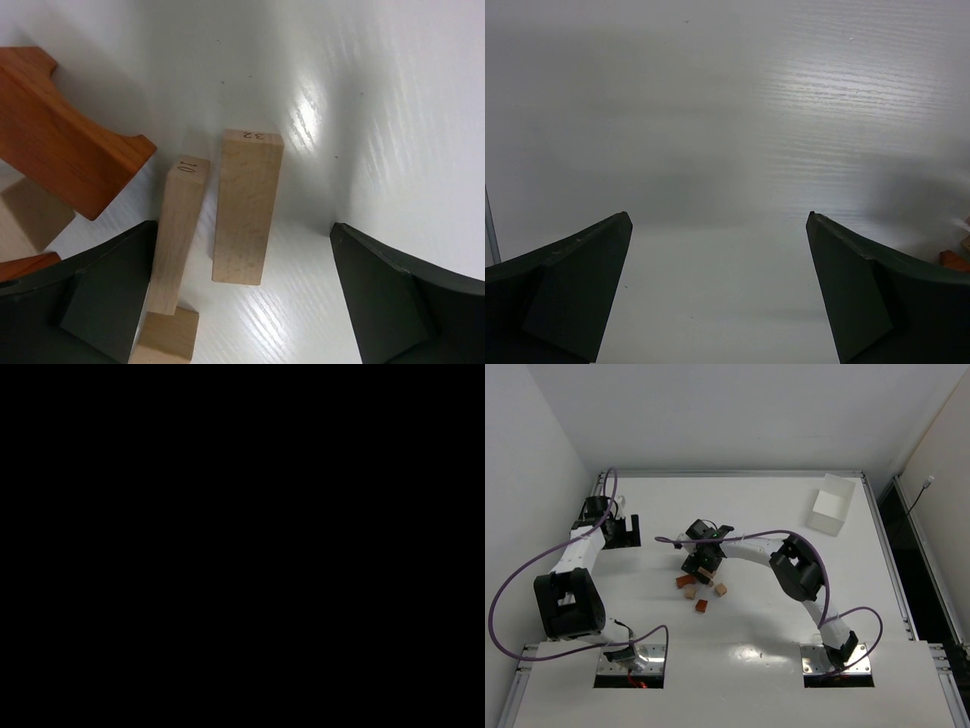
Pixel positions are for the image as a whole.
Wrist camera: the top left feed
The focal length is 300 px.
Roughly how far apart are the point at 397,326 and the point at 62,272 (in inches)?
3.77

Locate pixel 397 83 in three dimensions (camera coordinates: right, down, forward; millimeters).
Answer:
(60, -41, 119)

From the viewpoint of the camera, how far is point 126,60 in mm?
116

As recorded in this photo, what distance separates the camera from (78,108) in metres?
0.124

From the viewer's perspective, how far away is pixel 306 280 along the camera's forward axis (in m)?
0.165

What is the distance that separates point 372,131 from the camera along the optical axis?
0.128 metres

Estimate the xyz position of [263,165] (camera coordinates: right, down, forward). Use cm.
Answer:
(0.6, -0.8, 12.0)

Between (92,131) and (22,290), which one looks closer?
(22,290)

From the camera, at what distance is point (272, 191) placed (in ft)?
0.411

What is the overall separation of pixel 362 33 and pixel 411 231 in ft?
0.322

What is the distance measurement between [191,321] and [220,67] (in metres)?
0.138

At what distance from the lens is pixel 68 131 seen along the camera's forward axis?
99 mm

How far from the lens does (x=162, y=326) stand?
161 mm

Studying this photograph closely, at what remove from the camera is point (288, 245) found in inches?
6.10

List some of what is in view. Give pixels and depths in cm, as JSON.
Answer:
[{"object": "reddish-brown notched block", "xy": [68, 137], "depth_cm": 10.0}, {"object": "small tan cube", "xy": [163, 341], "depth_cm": 15.5}]

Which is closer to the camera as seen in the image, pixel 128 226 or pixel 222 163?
pixel 222 163

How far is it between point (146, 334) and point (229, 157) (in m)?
0.106

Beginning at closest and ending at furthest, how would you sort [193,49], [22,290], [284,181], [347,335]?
[22,290], [193,49], [284,181], [347,335]
